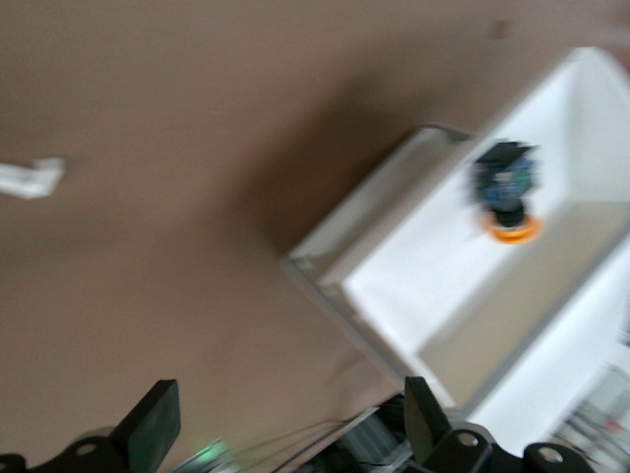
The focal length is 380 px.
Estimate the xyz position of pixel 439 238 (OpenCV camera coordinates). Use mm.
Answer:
(126, -2, 394)

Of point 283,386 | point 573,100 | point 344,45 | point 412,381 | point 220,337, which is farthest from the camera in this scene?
point 283,386

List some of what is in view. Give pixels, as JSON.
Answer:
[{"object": "drawer", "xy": [394, 286]}]

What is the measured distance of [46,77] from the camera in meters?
0.280

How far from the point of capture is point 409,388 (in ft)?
0.455

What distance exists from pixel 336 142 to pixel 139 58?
9.06 inches

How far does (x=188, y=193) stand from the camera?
384 millimetres

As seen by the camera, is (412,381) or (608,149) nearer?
(412,381)

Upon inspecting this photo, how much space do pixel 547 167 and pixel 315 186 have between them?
0.255 metres

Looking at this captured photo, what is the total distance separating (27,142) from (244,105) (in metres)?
0.183

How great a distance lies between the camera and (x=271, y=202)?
44.8 cm

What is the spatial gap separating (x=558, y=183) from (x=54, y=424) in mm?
607

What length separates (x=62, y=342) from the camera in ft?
1.237

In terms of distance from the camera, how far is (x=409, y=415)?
0.140 meters

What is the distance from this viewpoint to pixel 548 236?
40.2 cm

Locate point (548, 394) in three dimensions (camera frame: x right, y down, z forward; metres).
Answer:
(0.249, 0.166, 0.409)

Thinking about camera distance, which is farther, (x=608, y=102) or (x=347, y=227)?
(x=347, y=227)

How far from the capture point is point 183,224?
0.396 m
